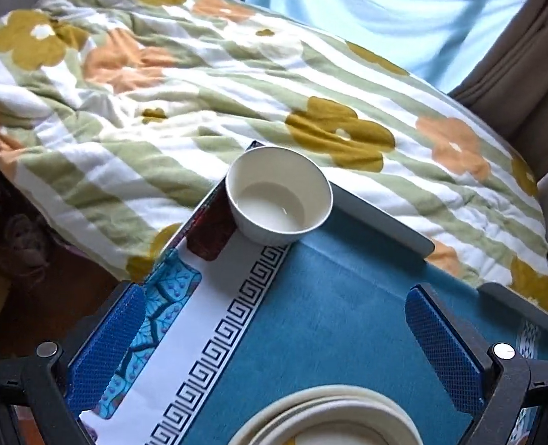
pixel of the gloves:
no gloves in this image
direct distance the surface at [467, 238]–the floral duvet at [226, 88]:
72.0 cm
the blue tablecloth at [317, 331] z distance from camera:
30.2 cm
